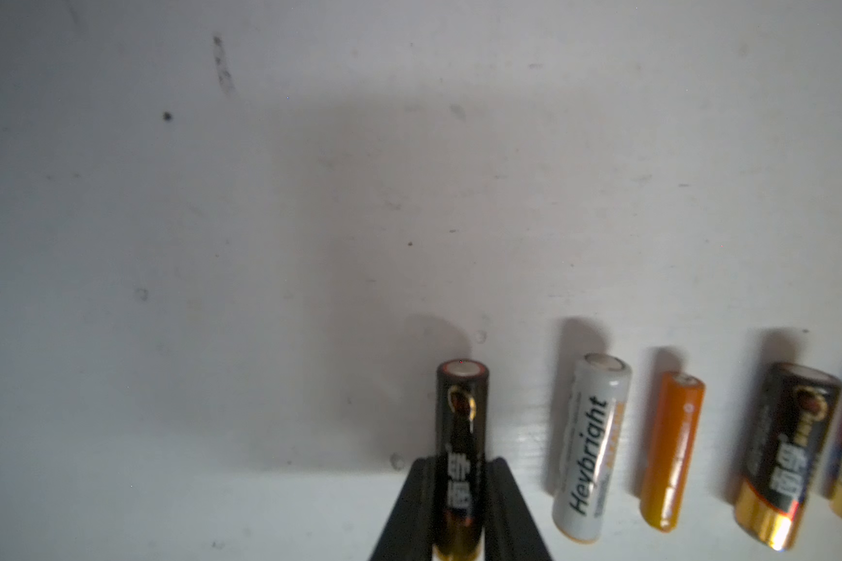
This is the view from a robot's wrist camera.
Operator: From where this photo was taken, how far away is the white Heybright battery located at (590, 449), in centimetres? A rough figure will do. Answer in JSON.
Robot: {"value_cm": 9}
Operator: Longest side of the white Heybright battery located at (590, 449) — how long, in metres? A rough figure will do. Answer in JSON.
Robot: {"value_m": 0.05}
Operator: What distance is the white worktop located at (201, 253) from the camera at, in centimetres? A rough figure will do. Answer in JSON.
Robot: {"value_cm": 9}
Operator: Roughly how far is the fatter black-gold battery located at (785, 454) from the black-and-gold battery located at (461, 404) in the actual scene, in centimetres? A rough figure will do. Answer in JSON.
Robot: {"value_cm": 9}
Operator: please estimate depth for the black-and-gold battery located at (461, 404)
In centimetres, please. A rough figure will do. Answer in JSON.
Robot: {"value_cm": 8}
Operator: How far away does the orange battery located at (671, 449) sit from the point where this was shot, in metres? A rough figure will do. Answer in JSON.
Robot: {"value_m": 0.09}
